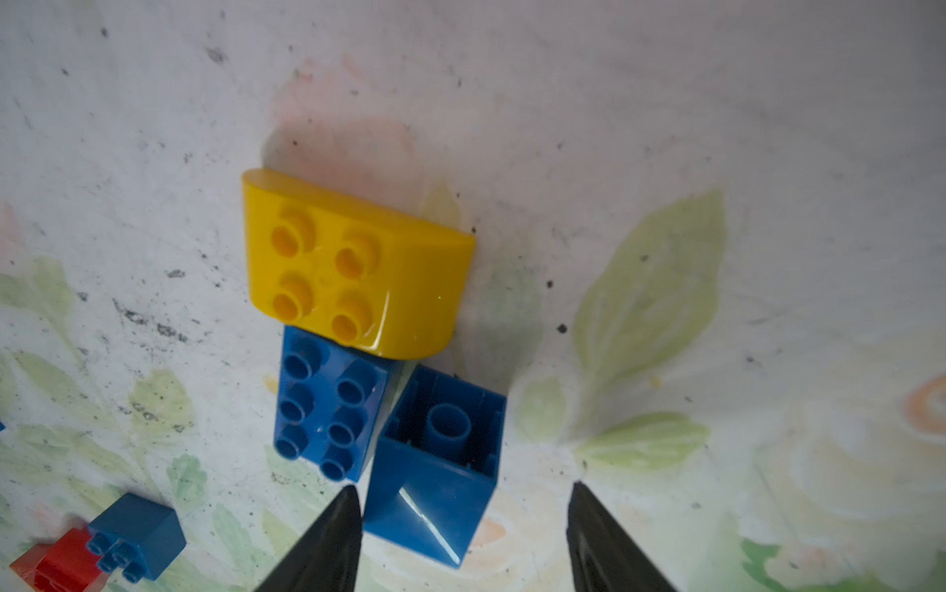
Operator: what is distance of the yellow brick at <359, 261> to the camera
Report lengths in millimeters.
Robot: Depth: 78 mm.
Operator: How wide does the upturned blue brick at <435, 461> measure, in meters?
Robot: Looks like 0.031 m.
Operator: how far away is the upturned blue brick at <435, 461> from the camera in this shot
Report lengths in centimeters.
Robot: Estimated at 8.4 cm.
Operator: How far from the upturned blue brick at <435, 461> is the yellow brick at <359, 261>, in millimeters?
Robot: The distance is about 50 mm.
